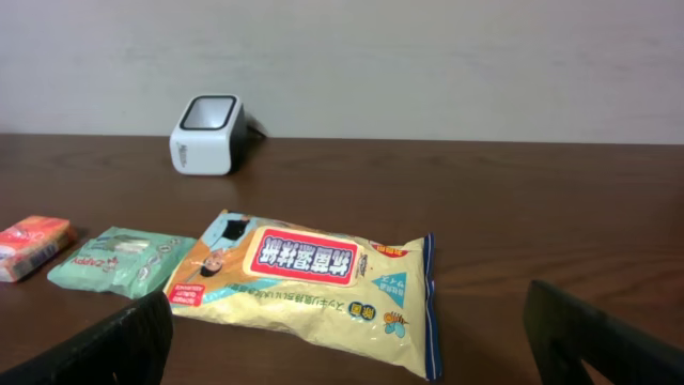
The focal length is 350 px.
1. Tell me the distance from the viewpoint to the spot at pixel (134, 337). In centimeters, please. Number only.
7.8
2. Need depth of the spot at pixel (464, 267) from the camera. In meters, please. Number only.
0.329
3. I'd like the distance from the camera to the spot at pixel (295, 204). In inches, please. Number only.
16.9
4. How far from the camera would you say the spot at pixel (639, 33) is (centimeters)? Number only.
47.9
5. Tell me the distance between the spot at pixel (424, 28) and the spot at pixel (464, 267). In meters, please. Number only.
0.353
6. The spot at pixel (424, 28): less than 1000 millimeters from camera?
yes
